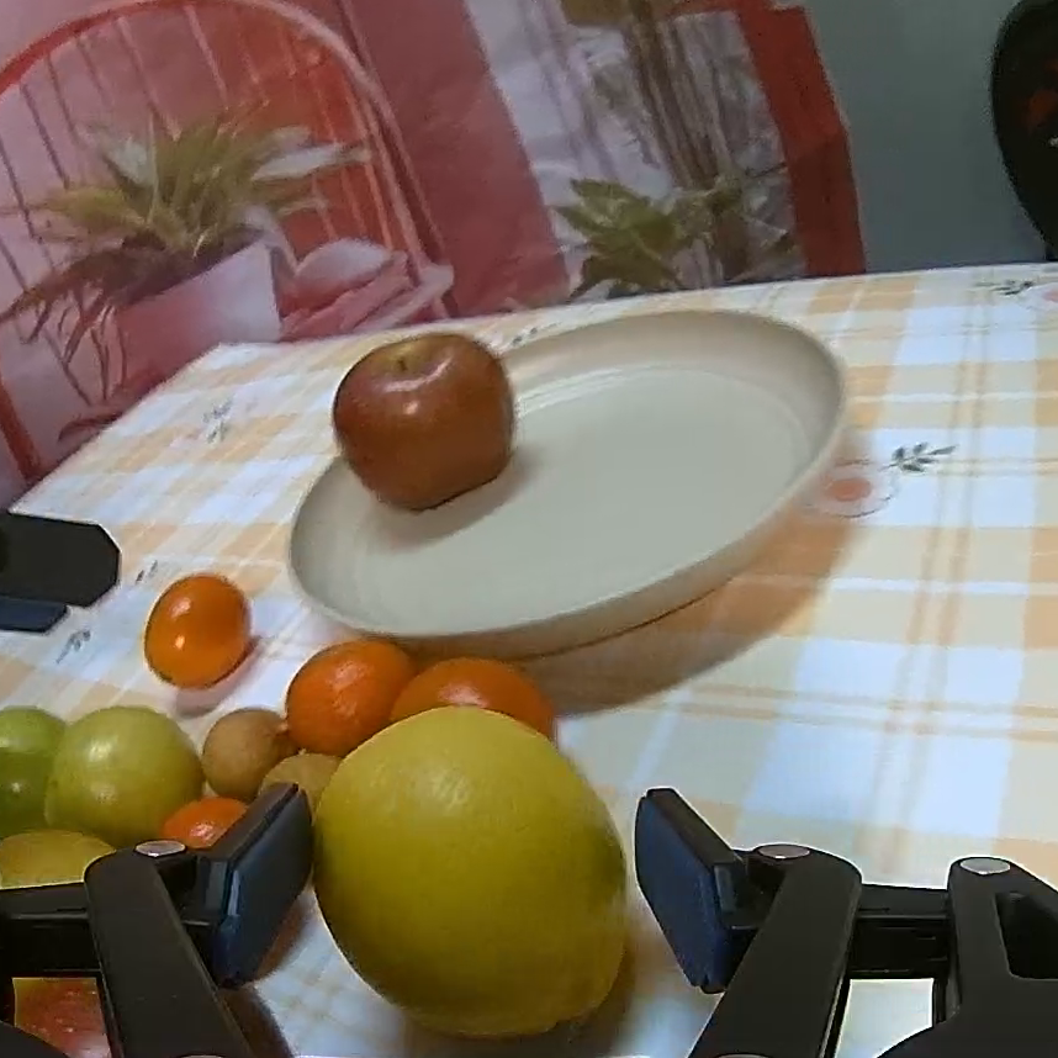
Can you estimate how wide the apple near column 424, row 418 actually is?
approx. 6.4 cm
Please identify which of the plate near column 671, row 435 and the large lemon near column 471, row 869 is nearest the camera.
the large lemon
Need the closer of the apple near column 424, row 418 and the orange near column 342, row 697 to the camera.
the orange
